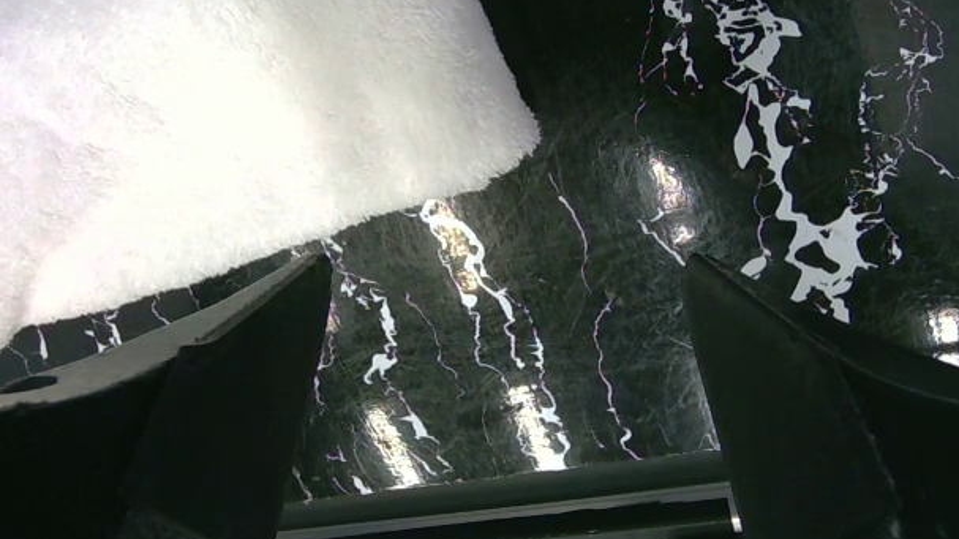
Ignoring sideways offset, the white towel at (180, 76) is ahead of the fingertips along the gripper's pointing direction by 0.088 m.
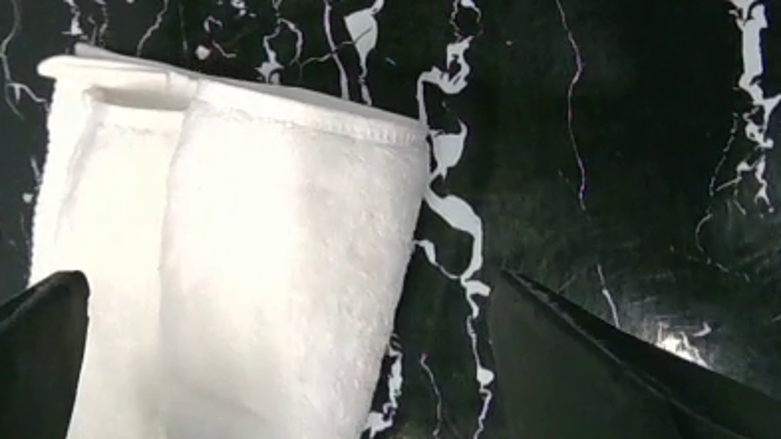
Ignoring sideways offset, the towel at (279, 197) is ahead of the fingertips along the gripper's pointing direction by 0.096 m.
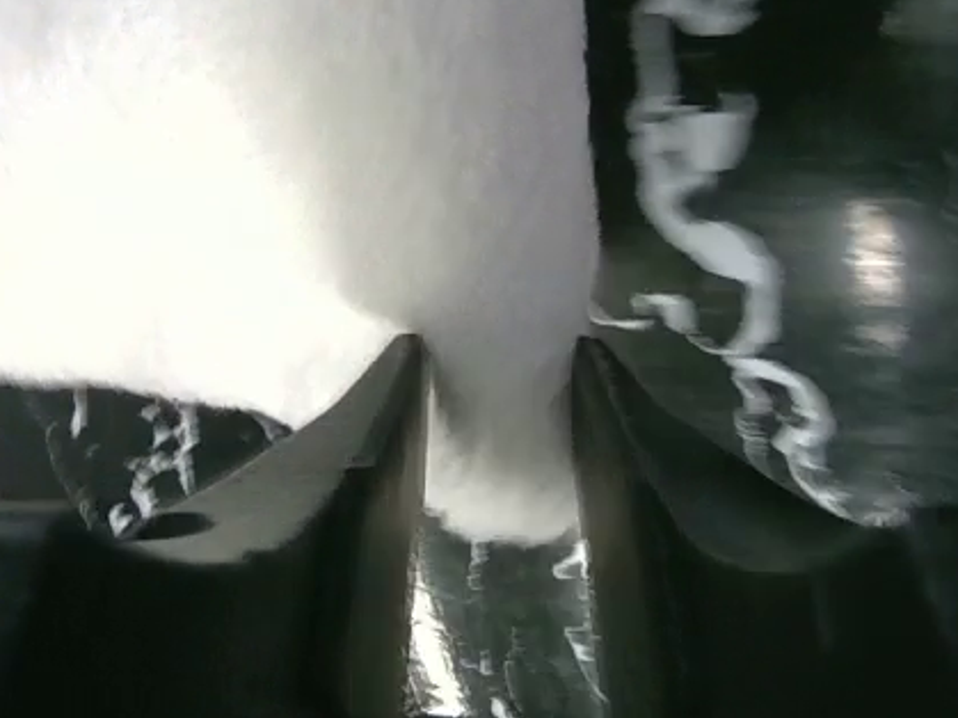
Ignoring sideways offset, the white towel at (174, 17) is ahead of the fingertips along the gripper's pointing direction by 0.093 m.
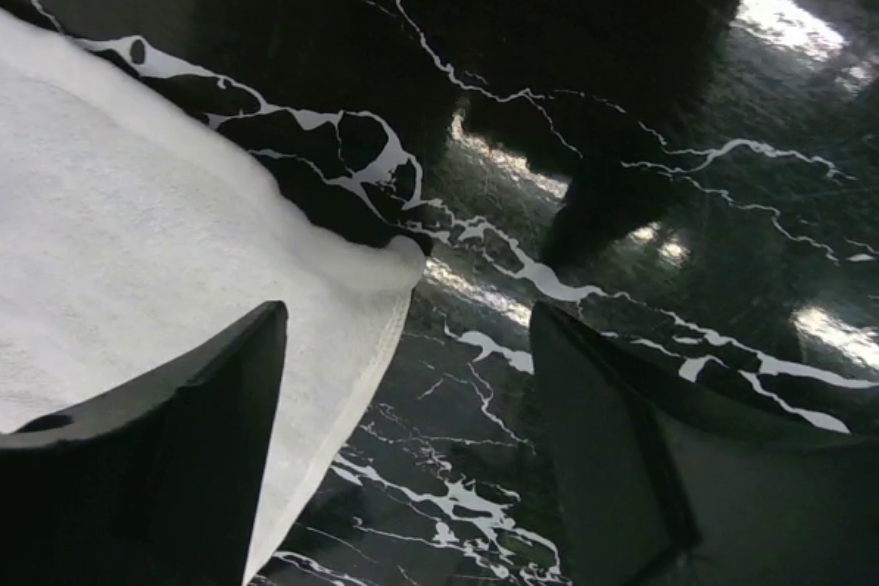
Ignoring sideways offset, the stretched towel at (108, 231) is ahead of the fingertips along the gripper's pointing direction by 0.044 m.
